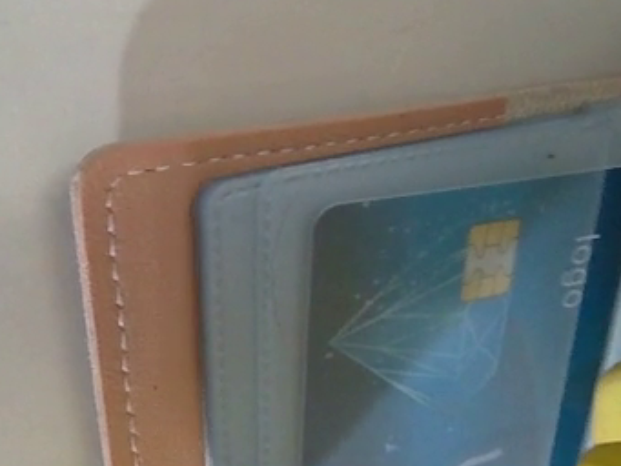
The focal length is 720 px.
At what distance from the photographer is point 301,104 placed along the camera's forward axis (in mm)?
90

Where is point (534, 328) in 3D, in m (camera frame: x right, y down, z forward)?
(0.033, 0.014, 0.109)

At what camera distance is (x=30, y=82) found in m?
0.073

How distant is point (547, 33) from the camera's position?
107mm

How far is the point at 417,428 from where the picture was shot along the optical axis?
0.341 ft

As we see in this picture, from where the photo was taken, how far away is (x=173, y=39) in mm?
80

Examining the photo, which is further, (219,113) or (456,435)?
(456,435)

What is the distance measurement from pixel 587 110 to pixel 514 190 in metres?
0.019

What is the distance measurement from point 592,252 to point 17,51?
8.4 cm

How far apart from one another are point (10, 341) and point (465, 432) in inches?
2.65

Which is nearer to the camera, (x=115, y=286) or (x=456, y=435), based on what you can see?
(x=115, y=286)

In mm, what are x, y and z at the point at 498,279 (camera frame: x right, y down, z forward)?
(26, 7, 102)

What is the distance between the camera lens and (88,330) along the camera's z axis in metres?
0.083

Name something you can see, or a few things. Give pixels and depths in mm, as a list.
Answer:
- dark blue credit card (447, 366): 103 mm
- tan-brown leather-like card holder (133, 350): 82 mm

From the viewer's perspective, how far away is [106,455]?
87mm

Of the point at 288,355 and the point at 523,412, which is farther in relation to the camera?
the point at 523,412

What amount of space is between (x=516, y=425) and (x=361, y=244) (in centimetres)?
4.6

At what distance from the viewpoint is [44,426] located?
0.085 meters
